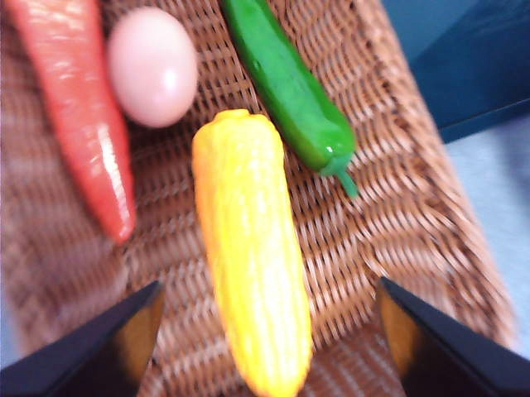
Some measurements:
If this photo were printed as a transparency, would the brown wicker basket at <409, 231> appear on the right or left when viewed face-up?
Right.
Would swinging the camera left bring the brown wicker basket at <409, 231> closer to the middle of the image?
No.
